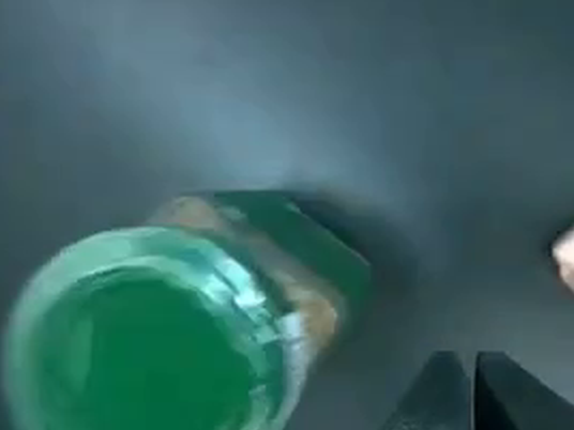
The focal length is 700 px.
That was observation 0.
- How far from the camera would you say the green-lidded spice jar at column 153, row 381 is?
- 11.2 centimetres
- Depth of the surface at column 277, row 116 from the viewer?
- 22.3 centimetres
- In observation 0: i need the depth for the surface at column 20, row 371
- 11.7 centimetres
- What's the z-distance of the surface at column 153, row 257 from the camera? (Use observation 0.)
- 11.2 centimetres
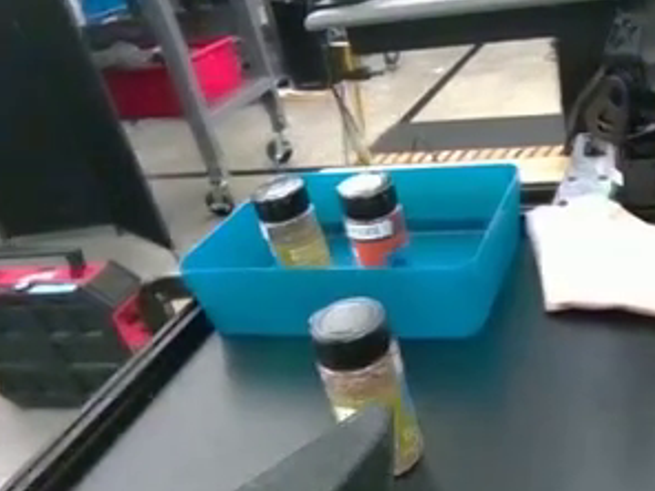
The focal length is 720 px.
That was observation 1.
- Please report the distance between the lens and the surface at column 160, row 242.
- 298.2 centimetres
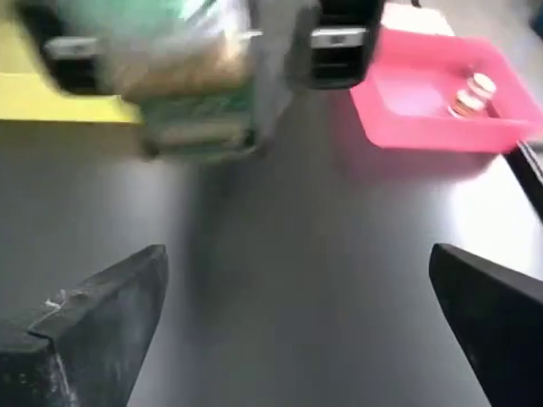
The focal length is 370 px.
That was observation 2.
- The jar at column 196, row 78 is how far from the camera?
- 11.8 centimetres
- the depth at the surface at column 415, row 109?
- 55.1 centimetres
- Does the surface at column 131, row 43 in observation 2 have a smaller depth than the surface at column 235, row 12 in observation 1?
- yes
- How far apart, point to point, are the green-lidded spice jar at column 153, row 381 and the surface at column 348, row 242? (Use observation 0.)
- 11.5 centimetres
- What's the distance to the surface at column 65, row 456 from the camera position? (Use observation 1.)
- 51.9 centimetres
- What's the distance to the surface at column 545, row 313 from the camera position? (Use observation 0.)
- 20.5 centimetres
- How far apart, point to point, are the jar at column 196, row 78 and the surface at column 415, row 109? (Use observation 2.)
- 50.6 centimetres
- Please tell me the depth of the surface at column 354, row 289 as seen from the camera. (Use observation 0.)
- 19.9 centimetres
